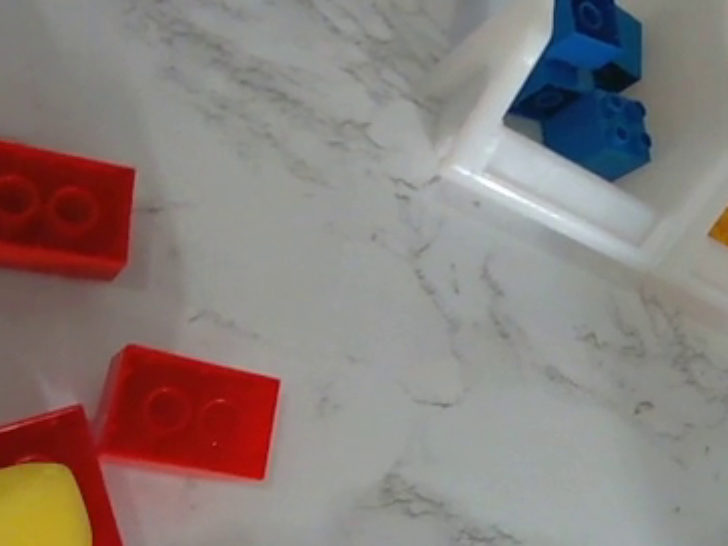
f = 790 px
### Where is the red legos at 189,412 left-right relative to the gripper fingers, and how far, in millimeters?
Left by 85 millimeters.

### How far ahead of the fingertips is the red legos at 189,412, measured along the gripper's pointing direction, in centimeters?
10.9 centimeters.

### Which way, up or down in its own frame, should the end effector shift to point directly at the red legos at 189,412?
Down.

